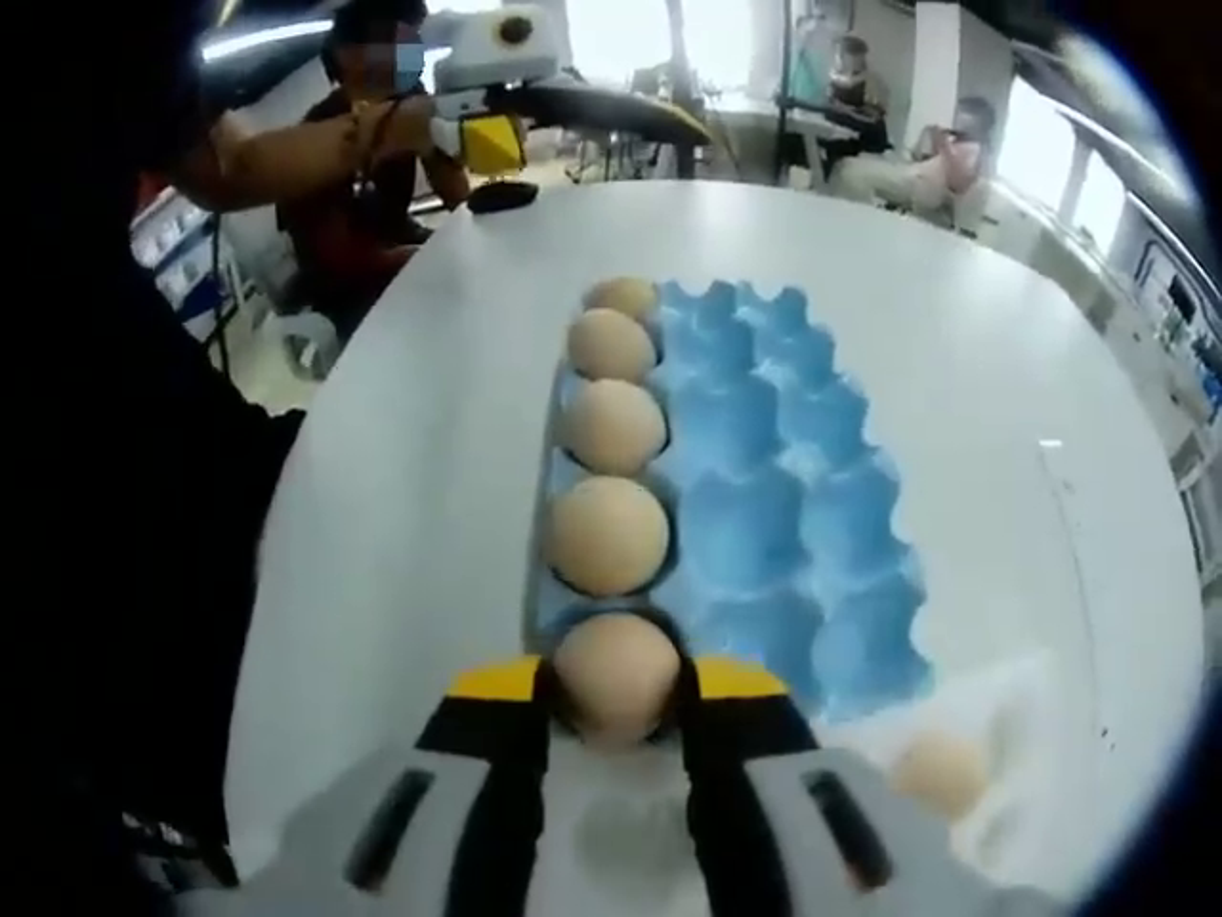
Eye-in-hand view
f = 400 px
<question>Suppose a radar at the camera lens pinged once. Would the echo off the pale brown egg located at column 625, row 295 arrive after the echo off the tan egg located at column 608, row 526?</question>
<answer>yes</answer>
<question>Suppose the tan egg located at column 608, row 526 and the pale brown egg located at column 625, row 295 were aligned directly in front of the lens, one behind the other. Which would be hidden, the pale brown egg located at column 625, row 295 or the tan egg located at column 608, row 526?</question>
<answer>the pale brown egg</answer>
